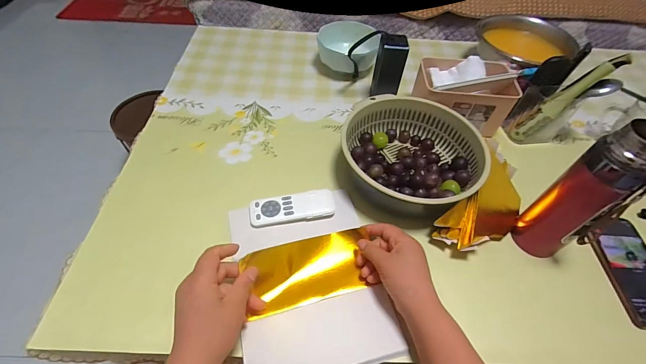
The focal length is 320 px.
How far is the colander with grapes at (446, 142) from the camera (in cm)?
52.5
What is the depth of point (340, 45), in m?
0.69
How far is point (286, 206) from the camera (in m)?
0.48
